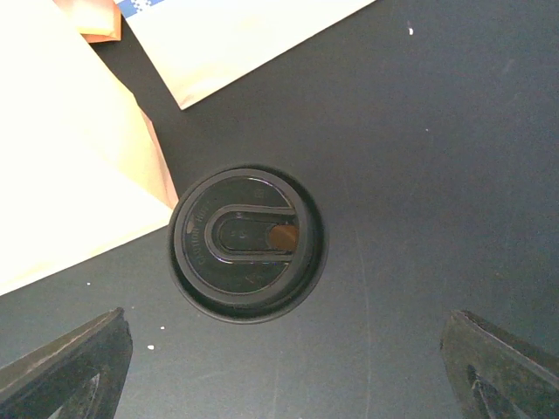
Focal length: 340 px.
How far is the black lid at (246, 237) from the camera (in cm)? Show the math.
Physical span ≈ 7.9 cm
Opposite edges: (246, 168), (246, 321)
Span in the image = 321 − 168 = 153 px
Depth = focal length × physical span ÷ span in the image = 340 × 7.9 ÷ 153 = 17.6 cm
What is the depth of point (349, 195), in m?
0.301
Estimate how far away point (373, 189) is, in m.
0.301
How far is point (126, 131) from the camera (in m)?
0.236
